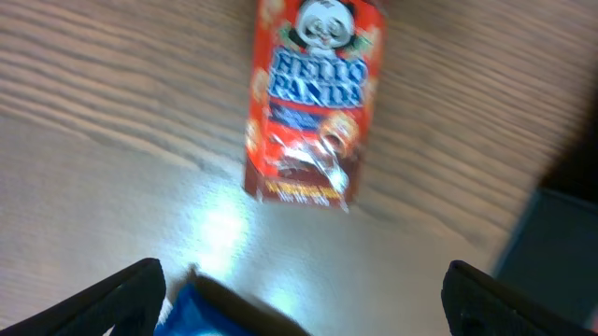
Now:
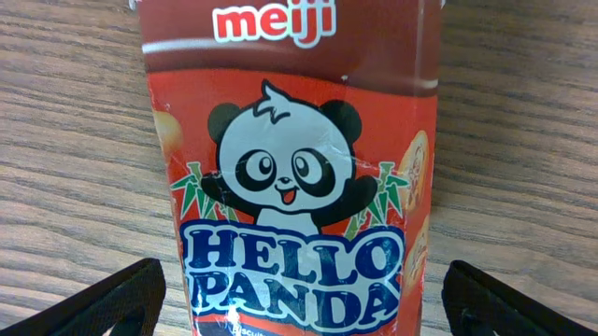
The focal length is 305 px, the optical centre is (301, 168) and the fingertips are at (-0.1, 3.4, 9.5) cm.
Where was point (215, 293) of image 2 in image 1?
[282, 89]
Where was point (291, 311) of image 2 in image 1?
[317, 99]
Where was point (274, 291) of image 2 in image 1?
[309, 89]
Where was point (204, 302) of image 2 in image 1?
[276, 92]
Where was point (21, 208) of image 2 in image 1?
[137, 62]
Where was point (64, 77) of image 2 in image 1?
out of view
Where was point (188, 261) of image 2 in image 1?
[275, 68]
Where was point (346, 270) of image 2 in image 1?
[345, 76]
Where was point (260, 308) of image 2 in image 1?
[301, 100]
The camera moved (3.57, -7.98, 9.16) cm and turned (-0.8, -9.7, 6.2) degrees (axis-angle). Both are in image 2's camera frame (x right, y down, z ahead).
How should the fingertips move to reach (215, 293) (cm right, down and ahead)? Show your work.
Match in image 1: (282, 89)
Lens distortion: small
Without the rotation = (282, 89) rotated by (0.8, 9.7, -6.2) degrees = (325, 84)
Parallax in y = 84 - 293 = -209 px
Pixels from centre = 84 - 168 = -84 px
Depth = (focal length × move down - pixels from centre × move ahead) / parallax = (305 × (-7.98) - (-84) × 9.16) / (-209) = (-2433.9 - (-769.44)) / (-209) = -1664.46 / (-209) = 8.0 cm
Right of the camera = (x - centre x) × depth / focal length = (215 - 301) × 8.0 / 305 = -2.3 cm
Down from the camera = (y - centre y) × depth / focal length = (293 - 168) × 8.0 / 305 = 3.3 cm
Offset = (right, down, depth) - fingertips = (-2.3, 3.3, 8.0) - (-0.1, 3.4, 9.5) = (-2.2, -0.1, -1.5) cm
If I closed now, would that point be between the fingertips? maybe
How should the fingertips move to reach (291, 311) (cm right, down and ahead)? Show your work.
Match in image 1: (317, 99)
Lens distortion: small
Without the rotation = (317, 99) rotated by (0.8, 9.7, -6.2) degrees = (362, 89)
Parallax in y = 89 - 311 = -222 px
Pixels from centre = 89 - 168 = -79 px
Depth = (focal length × move down - pixels from centre × move ahead) / parallax = (305 × (-7.98) - (-79) × 9.16) / (-222) = (-2433.9 - (-723.64)) / (-222) = -1710.26 / (-222) = 7.7 cm
Right of the camera = (x - centre x) × depth / focal length = (291 - 301) × 7.7 / 305 = -0.3 cm
Down from the camera = (y - centre y) × depth / focal length = (311 - 168) × 7.7 / 305 = 3.6 cm
Offset = (right, down, depth) - fingertips = (-0.3, 3.6, 7.7) - (-0.1, 3.4, 9.5) = (-0.2, 0.2, -1.8) cm
If I closed now, would that point be between the fingertips? yes
